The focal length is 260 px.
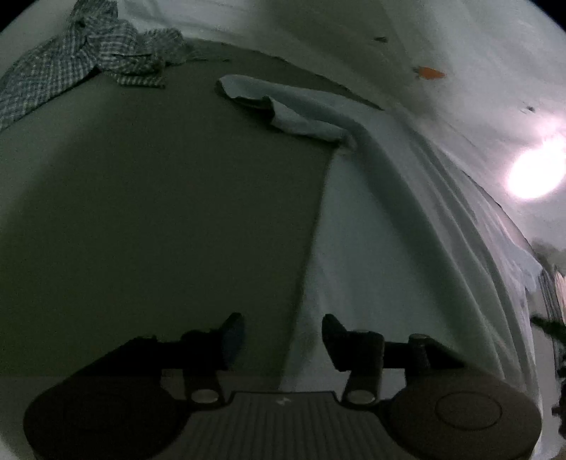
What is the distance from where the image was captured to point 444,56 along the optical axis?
33.8 centimetres

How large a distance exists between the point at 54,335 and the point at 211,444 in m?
0.169

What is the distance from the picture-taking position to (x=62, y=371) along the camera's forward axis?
12.4 cm

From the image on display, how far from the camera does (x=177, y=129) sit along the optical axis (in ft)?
0.876

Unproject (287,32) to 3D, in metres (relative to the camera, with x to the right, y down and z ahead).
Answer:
(0.014, -0.443, 0.397)

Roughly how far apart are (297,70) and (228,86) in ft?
0.823

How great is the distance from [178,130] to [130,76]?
0.524ft

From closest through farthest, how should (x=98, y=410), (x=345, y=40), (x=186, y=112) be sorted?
(x=98, y=410)
(x=186, y=112)
(x=345, y=40)

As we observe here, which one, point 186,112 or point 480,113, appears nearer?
point 186,112

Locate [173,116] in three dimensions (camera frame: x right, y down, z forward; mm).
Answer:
(-130, -169, 276)

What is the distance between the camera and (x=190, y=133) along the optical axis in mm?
270

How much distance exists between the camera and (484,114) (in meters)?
0.396

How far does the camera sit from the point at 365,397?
0.197ft

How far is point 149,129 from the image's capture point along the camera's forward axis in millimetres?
253

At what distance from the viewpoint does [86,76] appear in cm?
24.8

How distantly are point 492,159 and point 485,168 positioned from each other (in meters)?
0.035

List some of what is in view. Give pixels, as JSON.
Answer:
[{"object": "white carrot-print sheet", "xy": [460, 53]}, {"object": "pale blue garment", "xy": [389, 219]}, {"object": "checked shirt", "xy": [88, 53]}]

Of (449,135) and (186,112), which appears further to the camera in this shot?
(449,135)
